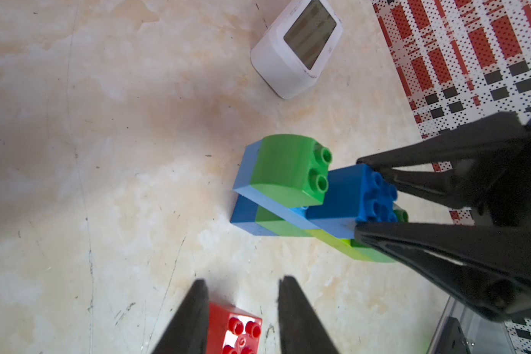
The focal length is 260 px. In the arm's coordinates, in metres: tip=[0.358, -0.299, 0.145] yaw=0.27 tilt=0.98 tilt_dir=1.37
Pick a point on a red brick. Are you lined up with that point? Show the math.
Red brick: at (235, 340)
Where the gripper would land if it went straight down: (146, 270)
Gap right in the picture ≈ 0.058 m
Gap up in the picture ≈ -0.043 m
Picture right, in the arm's axes = (cos(yaw), sin(yaw)) = (cos(0.27), sin(0.27)) = (0.964, 0.267)
Picture up, in the arm's axes = (-sin(yaw), cos(yaw)) = (-0.267, 0.964)
Move = gap right × picture right + gap up × picture up = 0.058 × (0.964, 0.267) + (-0.043) × (-0.267, 0.964) = (0.067, -0.026) m
Goal = tip + move = (0.358, -0.299) + (0.067, -0.026) = (0.425, -0.325) m
Distance to move = √(0.067² + (-0.026)²) = 0.072 m
Lined up (within 0.02 m)? 0.072 ≥ 0.02, so no
